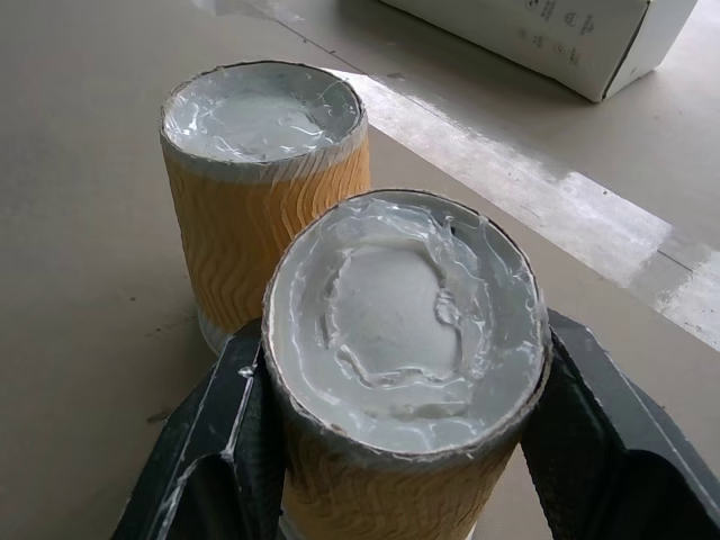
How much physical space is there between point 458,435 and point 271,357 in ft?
0.102

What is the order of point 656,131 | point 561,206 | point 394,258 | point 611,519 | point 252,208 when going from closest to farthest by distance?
1. point 611,519
2. point 394,258
3. point 252,208
4. point 561,206
5. point 656,131

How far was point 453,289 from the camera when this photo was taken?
80mm

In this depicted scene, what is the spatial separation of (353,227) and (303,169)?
0.027 meters

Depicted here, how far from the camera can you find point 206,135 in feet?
0.376

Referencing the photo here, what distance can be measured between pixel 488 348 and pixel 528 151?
0.708 feet

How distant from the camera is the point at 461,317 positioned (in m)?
0.077

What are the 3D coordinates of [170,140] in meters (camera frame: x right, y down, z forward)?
(-0.047, -0.033, 0.111)

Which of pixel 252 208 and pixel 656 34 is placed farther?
pixel 656 34

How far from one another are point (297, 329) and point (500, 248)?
0.040 meters

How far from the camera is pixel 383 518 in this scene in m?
0.075

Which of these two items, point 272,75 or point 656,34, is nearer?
point 272,75

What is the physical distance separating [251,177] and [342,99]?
4.1cm

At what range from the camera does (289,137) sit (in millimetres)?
115

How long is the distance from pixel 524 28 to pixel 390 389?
31.2 cm

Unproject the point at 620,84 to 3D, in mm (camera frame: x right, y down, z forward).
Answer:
(175, -123, 288)

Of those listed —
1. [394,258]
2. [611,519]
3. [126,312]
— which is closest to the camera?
[611,519]

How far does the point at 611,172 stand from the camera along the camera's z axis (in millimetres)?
245

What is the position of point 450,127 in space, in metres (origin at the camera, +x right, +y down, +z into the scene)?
(0.059, -0.087, 0.269)

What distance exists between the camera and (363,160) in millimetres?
125

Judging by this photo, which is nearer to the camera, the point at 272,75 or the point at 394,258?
the point at 394,258

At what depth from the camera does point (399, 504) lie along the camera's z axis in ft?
0.232

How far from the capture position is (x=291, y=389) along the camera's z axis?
0.069 meters
